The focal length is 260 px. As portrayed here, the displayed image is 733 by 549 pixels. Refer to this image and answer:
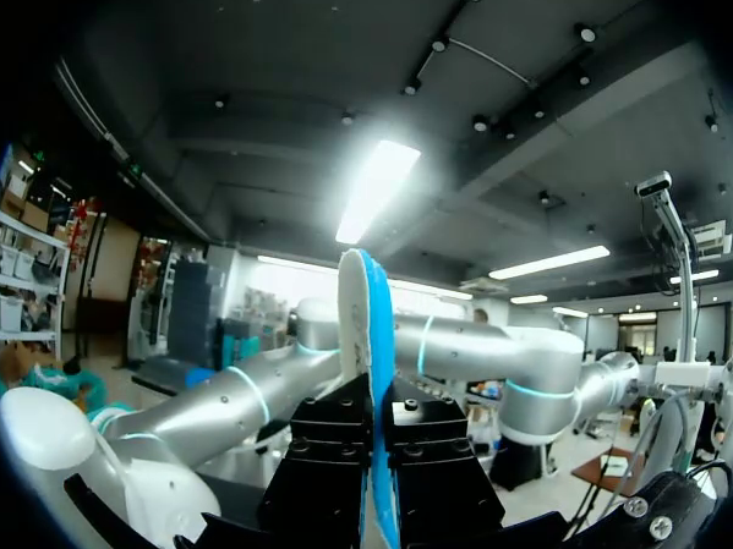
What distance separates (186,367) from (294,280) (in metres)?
3.49

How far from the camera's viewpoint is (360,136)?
2284 millimetres

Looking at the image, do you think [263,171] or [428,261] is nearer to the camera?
[263,171]

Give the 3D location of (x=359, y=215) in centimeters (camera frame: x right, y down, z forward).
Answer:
(-7.9, -61.6, 267.2)

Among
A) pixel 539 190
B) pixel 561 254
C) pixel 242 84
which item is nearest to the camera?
pixel 242 84

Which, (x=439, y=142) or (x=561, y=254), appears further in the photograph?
(x=561, y=254)

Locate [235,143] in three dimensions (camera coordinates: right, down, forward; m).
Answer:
(-1.373, -1.370, 2.200)

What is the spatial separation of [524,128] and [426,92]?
31.49 inches

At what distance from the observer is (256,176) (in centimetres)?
305.0

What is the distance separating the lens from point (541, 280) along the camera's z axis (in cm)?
453.4

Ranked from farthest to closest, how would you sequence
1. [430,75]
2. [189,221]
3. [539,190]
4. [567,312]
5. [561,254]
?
[567,312], [189,221], [561,254], [539,190], [430,75]

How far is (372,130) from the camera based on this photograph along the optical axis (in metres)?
2.17

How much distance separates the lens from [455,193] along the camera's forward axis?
2.38 meters

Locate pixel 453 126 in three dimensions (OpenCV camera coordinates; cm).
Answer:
(73.9, -130.3, 190.4)

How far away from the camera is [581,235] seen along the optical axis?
8.950 ft

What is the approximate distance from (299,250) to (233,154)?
2.21 metres

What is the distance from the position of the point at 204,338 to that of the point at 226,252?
3574mm

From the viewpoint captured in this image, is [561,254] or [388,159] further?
[561,254]

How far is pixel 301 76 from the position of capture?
1635 millimetres

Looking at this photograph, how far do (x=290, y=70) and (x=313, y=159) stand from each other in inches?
39.82

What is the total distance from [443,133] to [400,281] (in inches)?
125.34

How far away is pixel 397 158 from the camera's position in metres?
1.72

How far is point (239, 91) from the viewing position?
5.812ft
